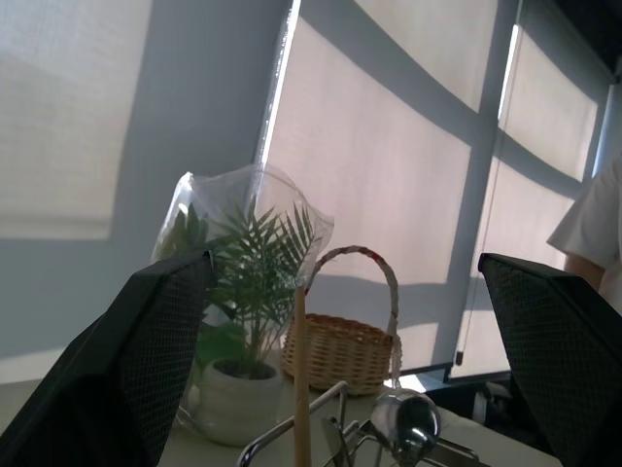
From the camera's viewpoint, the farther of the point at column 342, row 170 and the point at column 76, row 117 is the point at column 342, row 170.
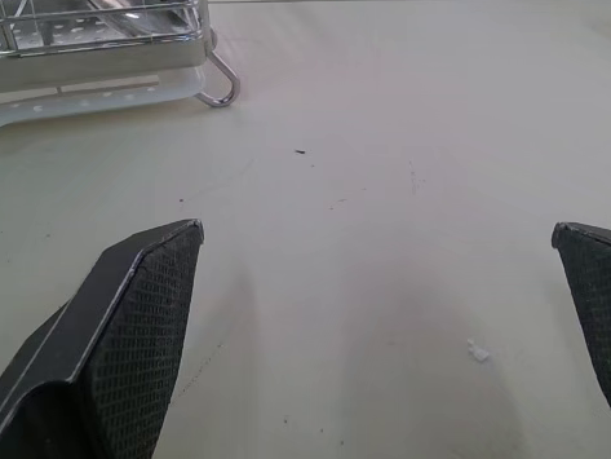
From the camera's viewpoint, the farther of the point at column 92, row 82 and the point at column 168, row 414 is the point at column 92, row 82.
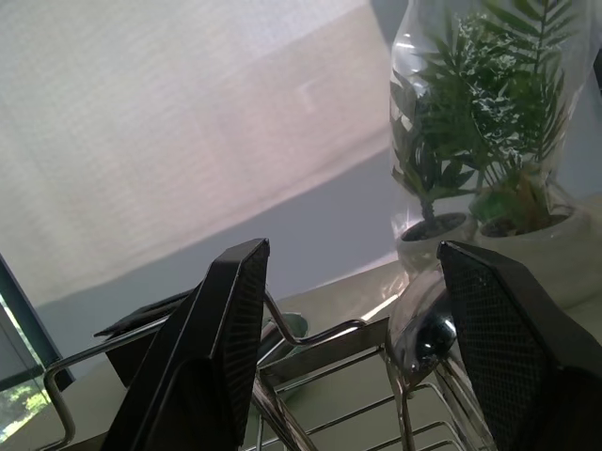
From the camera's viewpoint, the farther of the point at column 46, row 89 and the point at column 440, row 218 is the point at column 46, row 89.
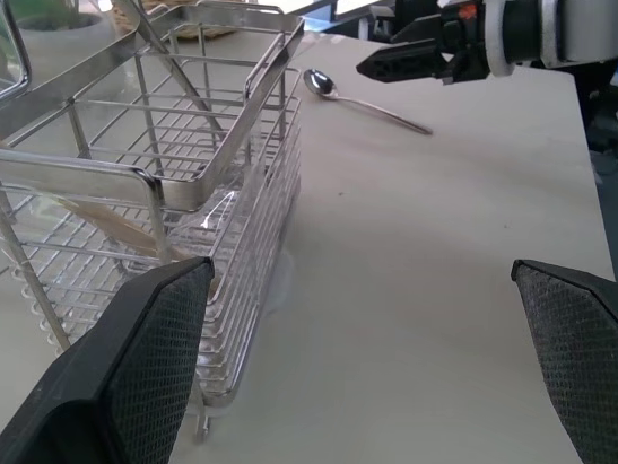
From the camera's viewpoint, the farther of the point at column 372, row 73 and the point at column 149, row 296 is the point at column 372, row 73.
